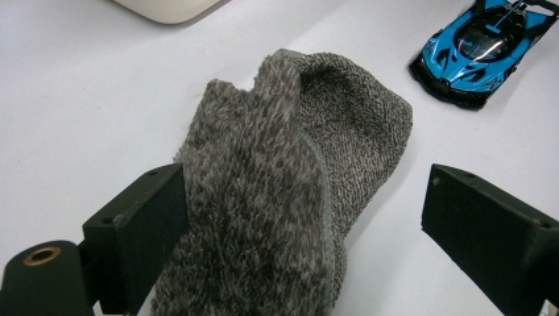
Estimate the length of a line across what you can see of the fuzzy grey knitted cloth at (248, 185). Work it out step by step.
Real size ~ 10.4 cm
Edges: (178, 155), (349, 229)
Size in pixels = sqrt((349 - 178)**2 + (229 - 155)**2) = 186 px
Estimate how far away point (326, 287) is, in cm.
12.3
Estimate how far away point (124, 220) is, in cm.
6.3
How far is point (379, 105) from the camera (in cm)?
17.1
